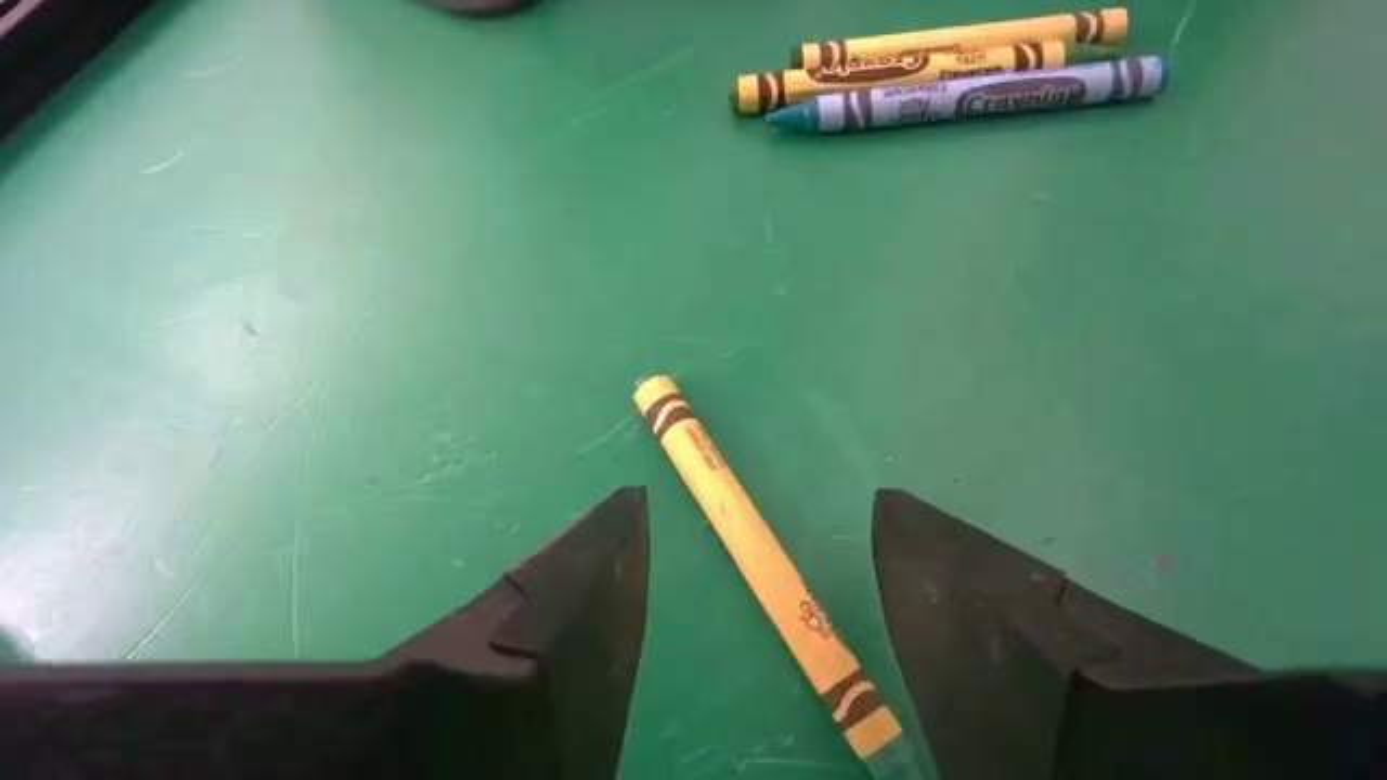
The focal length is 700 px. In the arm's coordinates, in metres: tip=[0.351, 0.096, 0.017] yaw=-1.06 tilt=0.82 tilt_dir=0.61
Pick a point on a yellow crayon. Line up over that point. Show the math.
Yellow crayon: pixel (746, 566)
Spot straight below the gripper: (767, 548)
Offset right in the picture ≈ -0.004 m
Offset up in the picture ≈ -0.003 m
Picture right, in the arm's axes = (cos(yaw), sin(yaw)) = (cos(-1.06), sin(-1.06)) = (0.489, -0.872)
Picture up, in the arm's axes = (-sin(yaw), cos(yaw)) = (0.872, 0.489)
Move = offset right × picture right + offset up × picture up = -0.004 × (0.489, -0.872) + (-0.003) × (0.872, 0.489) = (-0.005, 0.002) m
New position = tip + move = (0.351, 0.096) + (-0.005, 0.002) = (0.346, 0.098) m
Length of the move = √((-0.005)² + 0.002²) = 0.005 m
Lined up before the move (within 0.02 m)? 0.005 < 0.02, so yes
